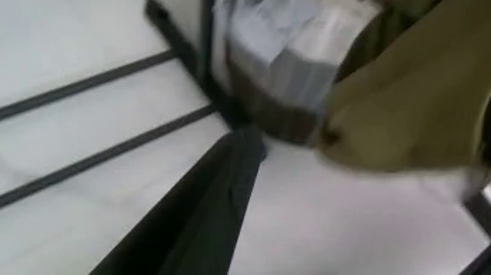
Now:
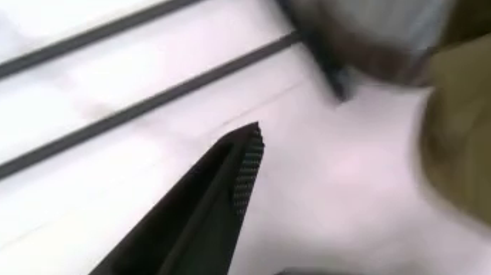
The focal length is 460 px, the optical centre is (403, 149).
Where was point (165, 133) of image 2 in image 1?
[90, 196]
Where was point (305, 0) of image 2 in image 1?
[226, 76]
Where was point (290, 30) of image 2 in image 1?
[208, 102]
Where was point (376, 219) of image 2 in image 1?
[293, 262]
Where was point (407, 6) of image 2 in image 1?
[313, 80]
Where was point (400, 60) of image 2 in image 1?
[309, 122]
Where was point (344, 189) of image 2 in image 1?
[262, 237]
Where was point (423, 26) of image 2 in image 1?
[326, 95]
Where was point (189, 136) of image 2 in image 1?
[114, 198]
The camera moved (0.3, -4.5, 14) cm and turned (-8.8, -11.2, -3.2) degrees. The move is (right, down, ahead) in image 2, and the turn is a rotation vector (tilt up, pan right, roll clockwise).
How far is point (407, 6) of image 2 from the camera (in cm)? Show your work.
Same point in image 1: (313, 80)
Lens distortion: small
With the camera's turn undone = (313, 80) rotated by (8.8, 11.2, 3.2) degrees = (409, 5)
Disparity in x = 409 - 407 = 2 px, too small to triangulate
Depth by eye ≈ 56.4 cm
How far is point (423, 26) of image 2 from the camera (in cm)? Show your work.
Same point in image 1: (326, 95)
Lens distortion: small
With the camera's turn undone = (326, 95) rotated by (8.8, 11.2, 3.2) degrees = (421, 21)
Disparity in y = 21 - 26 = -5 px, too small to triangulate
Depth by eye ≈ 60.5 cm
